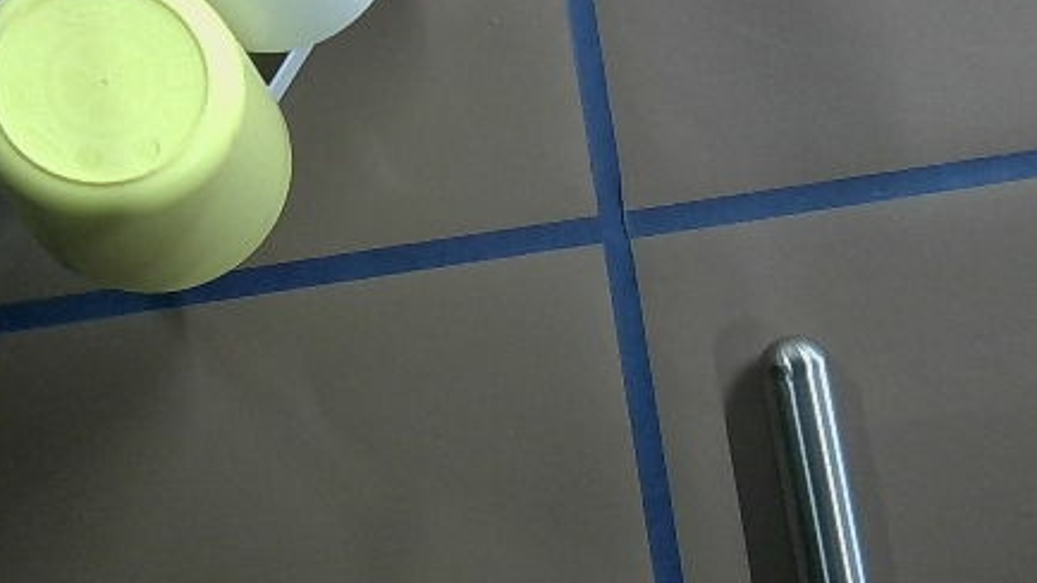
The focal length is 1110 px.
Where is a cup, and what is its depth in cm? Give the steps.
Location: (127, 125)
Edge pixels: (14, 200), (241, 49)
Span in the image = √((241 - 14)² + (200 - 49)²) = 273 px
Actual span ≈ 5.7 cm
Distance from the camera = focal length · actual span / span in the image = 1110 · 5.7 / 273 = 23.2 cm
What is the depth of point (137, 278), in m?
0.282
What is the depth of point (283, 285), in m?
0.388
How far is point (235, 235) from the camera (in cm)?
28.1
